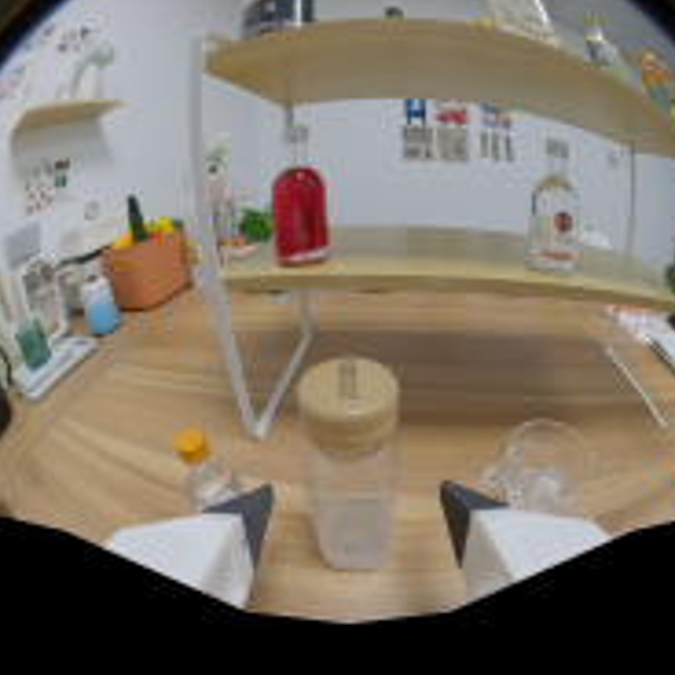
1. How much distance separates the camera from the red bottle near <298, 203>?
19.6 centimeters
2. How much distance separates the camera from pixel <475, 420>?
29.2 centimeters
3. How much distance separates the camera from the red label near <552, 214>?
16.6 centimeters
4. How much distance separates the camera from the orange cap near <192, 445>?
15.4 centimeters
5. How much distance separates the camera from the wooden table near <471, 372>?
36.3 centimeters
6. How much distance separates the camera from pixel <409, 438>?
28.0 centimeters
